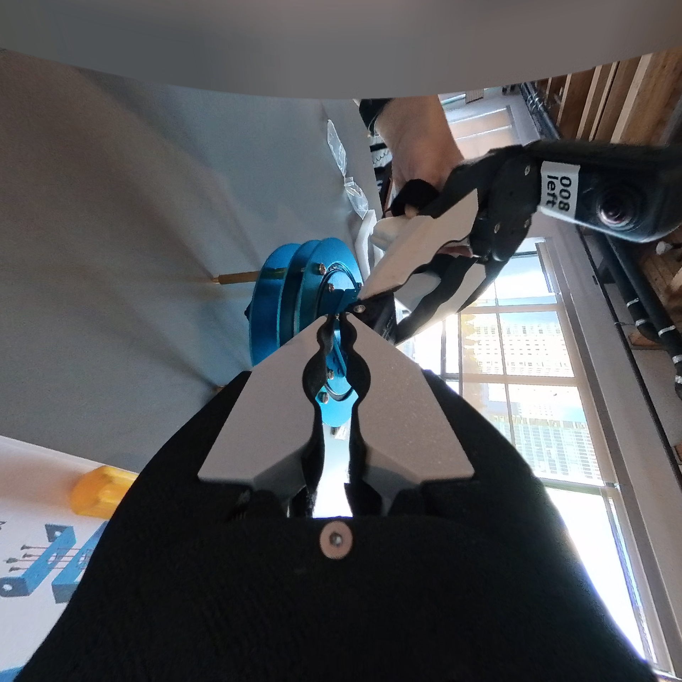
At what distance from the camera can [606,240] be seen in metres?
3.40

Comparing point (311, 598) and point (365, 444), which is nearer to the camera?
point (311, 598)

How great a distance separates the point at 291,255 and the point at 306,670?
0.521 feet

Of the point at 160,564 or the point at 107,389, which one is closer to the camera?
the point at 160,564

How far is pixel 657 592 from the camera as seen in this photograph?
2181 millimetres

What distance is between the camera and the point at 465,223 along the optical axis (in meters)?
0.19

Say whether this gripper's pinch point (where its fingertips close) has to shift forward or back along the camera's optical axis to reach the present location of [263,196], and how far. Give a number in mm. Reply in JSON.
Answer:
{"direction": "forward", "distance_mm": 81}

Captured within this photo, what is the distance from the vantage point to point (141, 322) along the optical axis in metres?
0.14

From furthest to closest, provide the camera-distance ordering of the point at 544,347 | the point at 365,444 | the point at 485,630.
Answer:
the point at 544,347 → the point at 365,444 → the point at 485,630

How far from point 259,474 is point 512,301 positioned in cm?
512.7

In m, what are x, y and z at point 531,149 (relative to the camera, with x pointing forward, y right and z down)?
(0.203, 0.135, -0.136)

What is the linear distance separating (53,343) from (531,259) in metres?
5.83

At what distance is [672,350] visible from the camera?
7.785 feet

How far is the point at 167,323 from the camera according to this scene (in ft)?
0.51

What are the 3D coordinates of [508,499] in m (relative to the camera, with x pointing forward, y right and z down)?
(0.060, 0.035, 0.033)

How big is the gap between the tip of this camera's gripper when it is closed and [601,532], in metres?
3.86

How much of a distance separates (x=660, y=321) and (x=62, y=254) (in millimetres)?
3784

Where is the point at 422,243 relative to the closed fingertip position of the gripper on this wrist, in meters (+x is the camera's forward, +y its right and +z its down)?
(0.017, 0.050, -0.045)

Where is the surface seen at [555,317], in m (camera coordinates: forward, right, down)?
(4.037, 3.029, -0.333)

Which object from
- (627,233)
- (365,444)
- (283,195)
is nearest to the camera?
(365,444)

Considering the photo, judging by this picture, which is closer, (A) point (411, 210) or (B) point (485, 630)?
(B) point (485, 630)

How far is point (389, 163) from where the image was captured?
2.02 metres

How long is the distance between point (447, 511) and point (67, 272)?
15.5cm

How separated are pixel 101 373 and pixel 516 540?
6.17 inches

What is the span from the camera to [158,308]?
0.15 metres

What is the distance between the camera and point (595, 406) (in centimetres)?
313.4

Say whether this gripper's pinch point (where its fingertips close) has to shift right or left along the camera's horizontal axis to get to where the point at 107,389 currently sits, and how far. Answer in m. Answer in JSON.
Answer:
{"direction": "left", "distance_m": 0.102}
